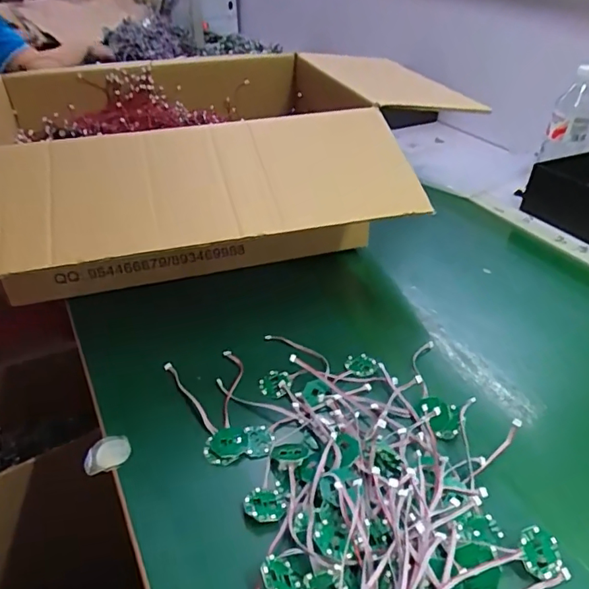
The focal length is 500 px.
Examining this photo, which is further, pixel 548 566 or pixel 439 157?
pixel 439 157

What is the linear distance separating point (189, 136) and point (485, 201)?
0.61 m

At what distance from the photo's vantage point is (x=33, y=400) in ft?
3.58

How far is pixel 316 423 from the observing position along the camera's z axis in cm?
49.2

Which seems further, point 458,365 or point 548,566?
point 458,365

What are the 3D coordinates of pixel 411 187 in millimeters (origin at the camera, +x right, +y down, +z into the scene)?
(123, -112, 530)

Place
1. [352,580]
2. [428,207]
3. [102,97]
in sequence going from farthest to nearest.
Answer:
[102,97]
[428,207]
[352,580]

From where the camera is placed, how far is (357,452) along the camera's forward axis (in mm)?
440

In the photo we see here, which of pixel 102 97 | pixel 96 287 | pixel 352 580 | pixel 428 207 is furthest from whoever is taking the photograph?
pixel 102 97

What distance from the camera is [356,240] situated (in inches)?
28.54

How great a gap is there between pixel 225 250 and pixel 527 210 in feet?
1.83

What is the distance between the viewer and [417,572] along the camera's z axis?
0.36 meters

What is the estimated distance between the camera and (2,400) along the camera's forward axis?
1.09 metres

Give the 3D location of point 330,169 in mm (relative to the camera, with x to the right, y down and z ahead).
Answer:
(39, -137, 552)

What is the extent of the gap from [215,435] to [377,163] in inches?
12.94

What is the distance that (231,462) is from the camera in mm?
460

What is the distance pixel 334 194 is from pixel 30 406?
2.952 ft

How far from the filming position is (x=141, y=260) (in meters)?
0.67

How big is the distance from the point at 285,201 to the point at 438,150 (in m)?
0.80

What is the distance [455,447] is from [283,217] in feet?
0.91

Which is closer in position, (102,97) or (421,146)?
(102,97)

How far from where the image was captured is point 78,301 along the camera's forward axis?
697 mm

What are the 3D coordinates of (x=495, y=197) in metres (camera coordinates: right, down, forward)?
(0.385, -0.186, 0.970)
